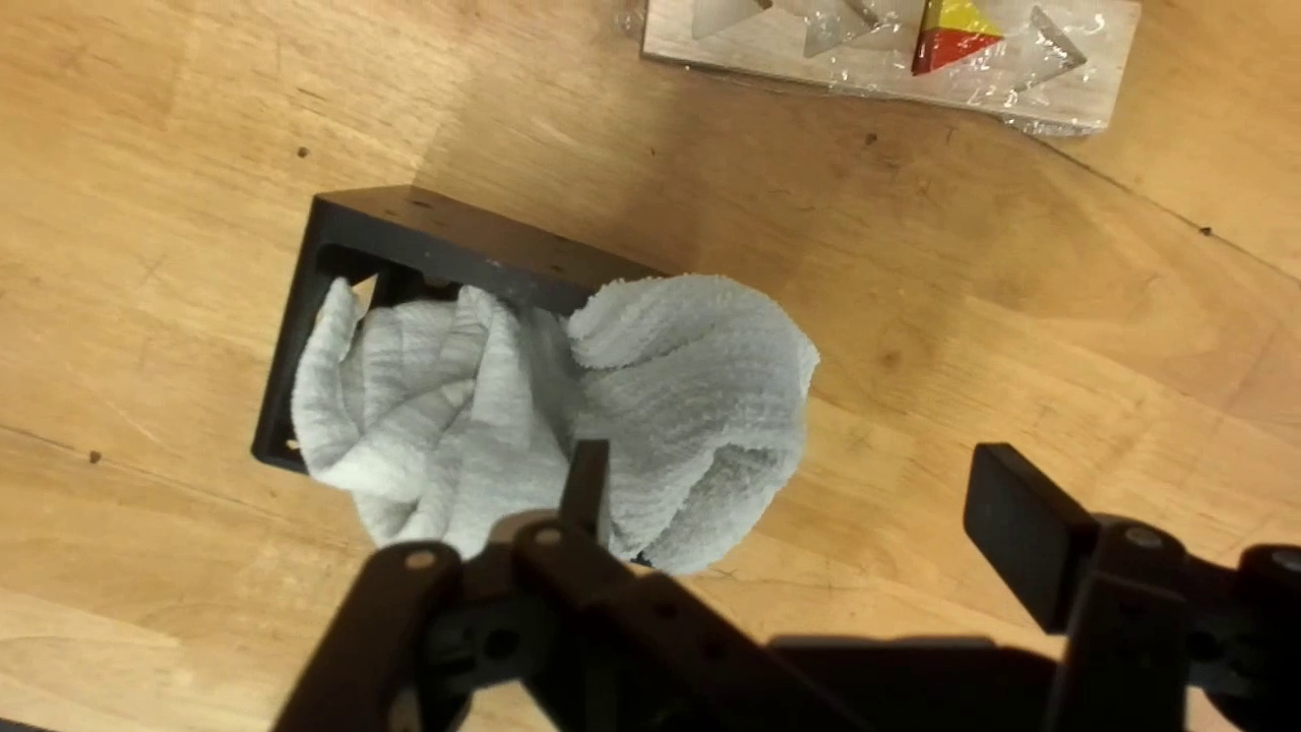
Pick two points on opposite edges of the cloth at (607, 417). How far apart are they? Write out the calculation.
True span ≈ 14.4 cm
Edge pixels: (292, 391), (804, 434)
Span in the image = √((804 - 292)² + (434 - 391)²) = 514 px
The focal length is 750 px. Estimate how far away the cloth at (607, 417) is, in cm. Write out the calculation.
Depth = focal length · true span / span in the image = 750 · 14.4 / 514 = 21.0 cm
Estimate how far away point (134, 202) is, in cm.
31.3
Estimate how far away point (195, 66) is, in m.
0.303
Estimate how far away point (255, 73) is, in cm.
30.6
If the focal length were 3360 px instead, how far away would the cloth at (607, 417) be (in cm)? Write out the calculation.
Depth = focal length · true span / span in the image = 3360 · 14.4 / 514 = 94.1 cm
